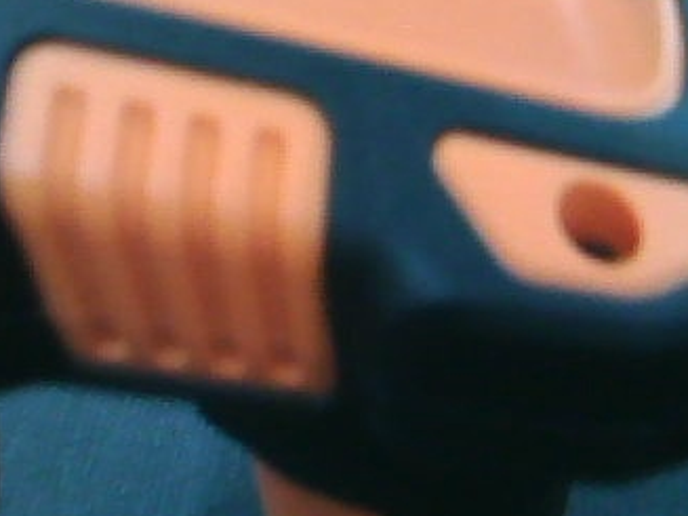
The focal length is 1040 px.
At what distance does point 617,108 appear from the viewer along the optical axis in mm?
74

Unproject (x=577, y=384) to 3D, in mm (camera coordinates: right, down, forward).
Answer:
(15, 8, 68)

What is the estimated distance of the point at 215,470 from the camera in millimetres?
226

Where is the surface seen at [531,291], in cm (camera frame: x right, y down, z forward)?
(1.1, 0.2, 6.0)

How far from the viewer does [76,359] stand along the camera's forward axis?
6.3cm

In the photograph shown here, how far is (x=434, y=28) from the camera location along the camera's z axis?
2.37 inches

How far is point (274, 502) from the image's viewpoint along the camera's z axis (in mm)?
112

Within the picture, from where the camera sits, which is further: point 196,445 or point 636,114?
point 196,445

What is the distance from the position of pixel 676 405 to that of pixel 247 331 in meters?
0.03

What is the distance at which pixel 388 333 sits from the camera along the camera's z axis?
57mm

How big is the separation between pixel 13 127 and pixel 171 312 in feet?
0.05

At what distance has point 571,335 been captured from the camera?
2.67 inches

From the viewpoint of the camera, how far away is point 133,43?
2.27 inches

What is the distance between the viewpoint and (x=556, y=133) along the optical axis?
64mm

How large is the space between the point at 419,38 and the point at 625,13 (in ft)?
0.08

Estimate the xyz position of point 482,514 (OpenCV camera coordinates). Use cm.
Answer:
(1.2, 2.1, 9.1)

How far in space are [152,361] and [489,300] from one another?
21 millimetres

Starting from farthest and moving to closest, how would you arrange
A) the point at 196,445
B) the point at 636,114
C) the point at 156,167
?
1. the point at 196,445
2. the point at 636,114
3. the point at 156,167

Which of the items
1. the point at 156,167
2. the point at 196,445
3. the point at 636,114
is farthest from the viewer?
the point at 196,445

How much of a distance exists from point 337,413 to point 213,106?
2.2 cm

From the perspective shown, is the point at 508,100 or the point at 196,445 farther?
the point at 196,445
